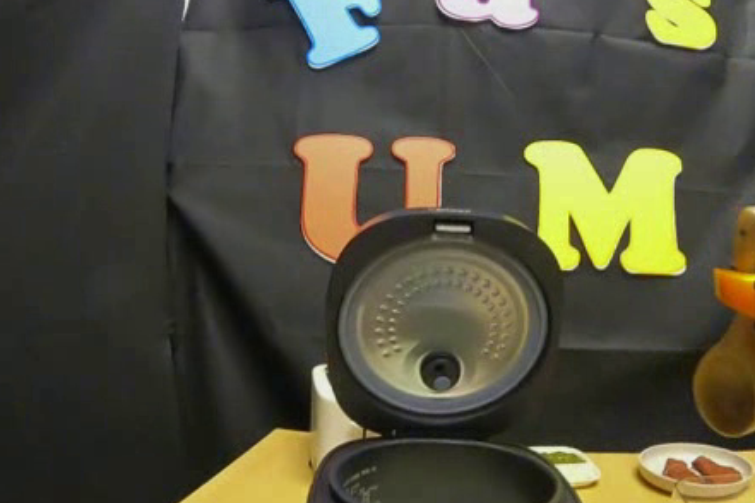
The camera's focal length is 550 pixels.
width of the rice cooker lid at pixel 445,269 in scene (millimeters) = 209
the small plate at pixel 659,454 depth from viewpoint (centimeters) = 81.8
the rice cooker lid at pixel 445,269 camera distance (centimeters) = 47.6
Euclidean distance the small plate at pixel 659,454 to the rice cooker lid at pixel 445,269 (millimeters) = 630
